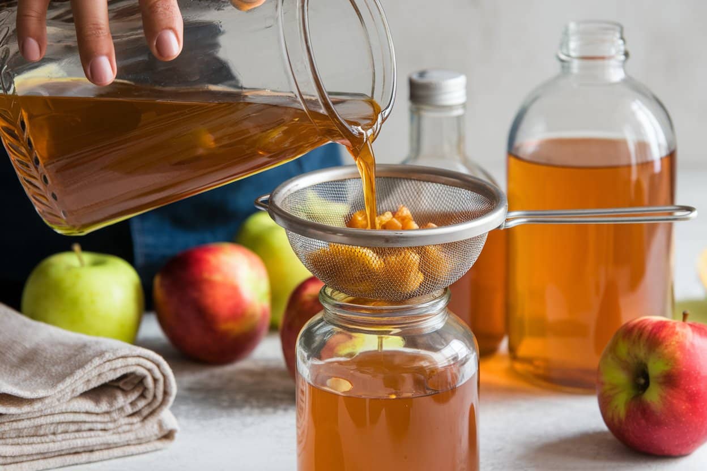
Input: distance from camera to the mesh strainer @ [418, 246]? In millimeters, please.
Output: 786 mm
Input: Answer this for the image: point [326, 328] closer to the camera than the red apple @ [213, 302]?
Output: yes
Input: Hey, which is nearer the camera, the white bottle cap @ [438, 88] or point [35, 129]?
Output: point [35, 129]
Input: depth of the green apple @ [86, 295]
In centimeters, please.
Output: 98.9 cm
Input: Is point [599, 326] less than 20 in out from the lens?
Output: no
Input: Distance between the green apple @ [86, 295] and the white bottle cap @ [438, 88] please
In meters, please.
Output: 0.284 m
